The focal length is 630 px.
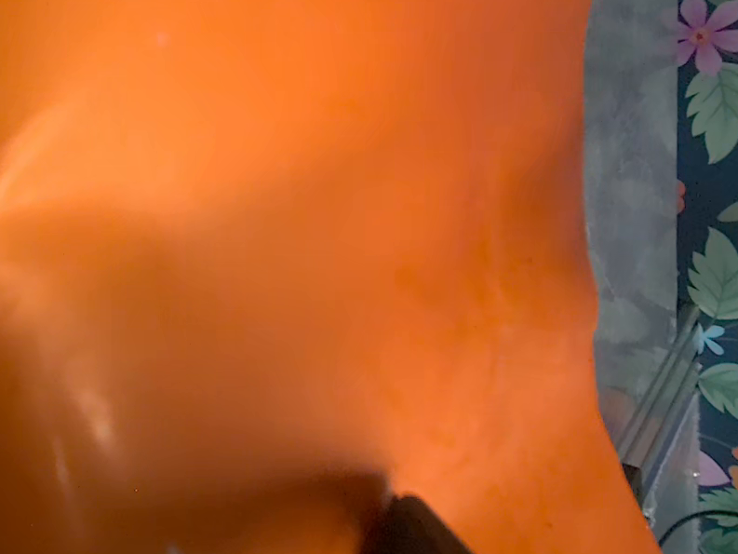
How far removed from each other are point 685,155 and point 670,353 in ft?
0.527

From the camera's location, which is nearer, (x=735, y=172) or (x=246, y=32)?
(x=246, y=32)

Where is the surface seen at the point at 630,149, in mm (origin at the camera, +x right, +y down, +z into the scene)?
(170, -87, 510)

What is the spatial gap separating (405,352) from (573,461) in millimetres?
65

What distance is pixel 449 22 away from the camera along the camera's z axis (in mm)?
78

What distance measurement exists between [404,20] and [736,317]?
0.700m

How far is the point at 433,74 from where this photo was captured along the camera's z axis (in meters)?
0.078

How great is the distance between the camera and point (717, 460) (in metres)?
0.764

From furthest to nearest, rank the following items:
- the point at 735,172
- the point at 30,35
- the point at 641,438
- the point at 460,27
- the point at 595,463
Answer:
the point at 735,172 → the point at 641,438 → the point at 595,463 → the point at 460,27 → the point at 30,35

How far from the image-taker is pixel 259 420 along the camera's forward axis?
7.7cm

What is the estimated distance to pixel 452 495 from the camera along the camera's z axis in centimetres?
11.9

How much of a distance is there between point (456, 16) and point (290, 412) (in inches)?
1.93

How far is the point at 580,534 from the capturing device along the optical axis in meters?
0.149

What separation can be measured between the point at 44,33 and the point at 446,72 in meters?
0.052

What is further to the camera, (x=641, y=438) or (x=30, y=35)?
(x=641, y=438)

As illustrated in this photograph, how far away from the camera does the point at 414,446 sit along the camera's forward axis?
10.8 cm

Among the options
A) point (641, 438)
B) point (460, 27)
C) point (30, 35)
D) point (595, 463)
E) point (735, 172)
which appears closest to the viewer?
point (30, 35)

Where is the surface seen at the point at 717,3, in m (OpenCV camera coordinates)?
(0.266, -0.212, 0.601)

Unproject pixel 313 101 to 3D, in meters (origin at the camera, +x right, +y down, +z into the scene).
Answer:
(-0.006, -0.016, 0.063)

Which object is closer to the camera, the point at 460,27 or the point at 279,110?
the point at 279,110

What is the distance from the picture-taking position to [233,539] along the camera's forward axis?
0.251 ft

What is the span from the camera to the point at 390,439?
10.2 centimetres
